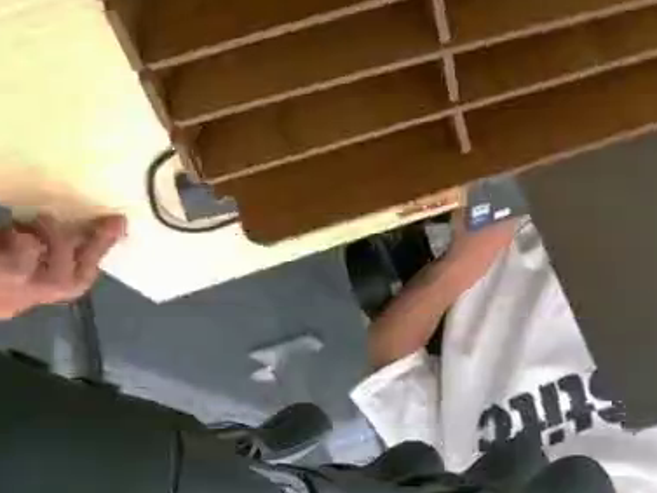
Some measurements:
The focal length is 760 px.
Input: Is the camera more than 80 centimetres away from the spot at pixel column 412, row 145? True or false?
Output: false
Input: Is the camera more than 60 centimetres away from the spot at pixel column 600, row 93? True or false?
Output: false
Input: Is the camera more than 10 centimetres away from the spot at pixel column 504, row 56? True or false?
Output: true
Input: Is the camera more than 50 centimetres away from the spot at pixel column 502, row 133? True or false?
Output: false
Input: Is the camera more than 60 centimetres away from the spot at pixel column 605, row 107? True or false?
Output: false
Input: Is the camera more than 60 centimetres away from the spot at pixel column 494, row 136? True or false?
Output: false
